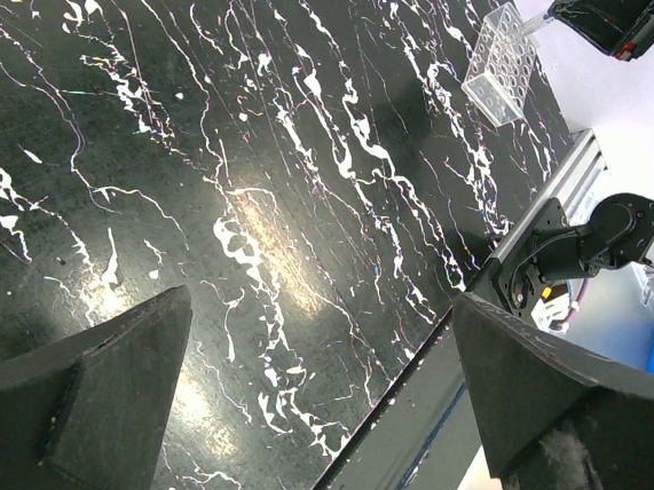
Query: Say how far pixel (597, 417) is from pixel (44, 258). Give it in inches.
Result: 10.7
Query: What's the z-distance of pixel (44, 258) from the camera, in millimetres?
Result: 250
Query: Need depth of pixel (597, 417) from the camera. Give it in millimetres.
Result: 71
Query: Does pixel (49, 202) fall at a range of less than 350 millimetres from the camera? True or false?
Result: true
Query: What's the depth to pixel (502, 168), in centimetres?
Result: 54.8
